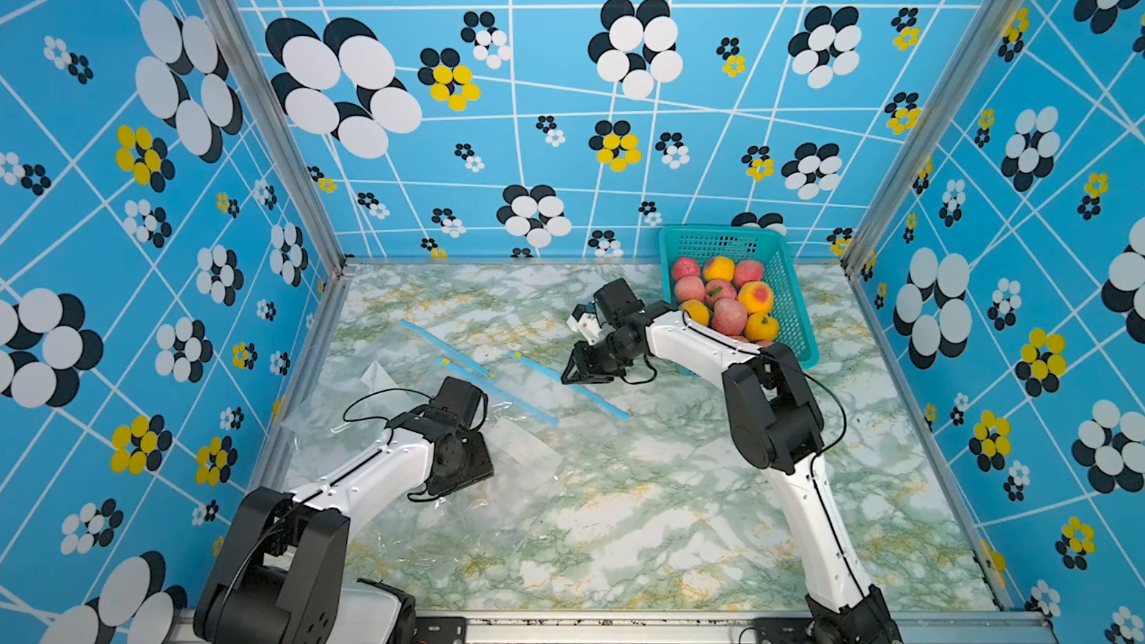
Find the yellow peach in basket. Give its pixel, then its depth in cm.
(721, 268), 113.9 cm
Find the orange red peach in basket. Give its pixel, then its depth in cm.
(756, 296), 107.8 cm
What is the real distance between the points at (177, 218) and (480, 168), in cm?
52.3
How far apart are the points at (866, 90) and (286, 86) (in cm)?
102.5
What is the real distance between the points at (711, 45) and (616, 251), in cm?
48.6
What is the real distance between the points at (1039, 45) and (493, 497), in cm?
107.1
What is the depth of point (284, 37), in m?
0.882
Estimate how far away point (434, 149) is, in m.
1.054
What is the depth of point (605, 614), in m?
0.789
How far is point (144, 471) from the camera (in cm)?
71.6
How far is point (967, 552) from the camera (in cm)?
83.8
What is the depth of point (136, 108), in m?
0.698
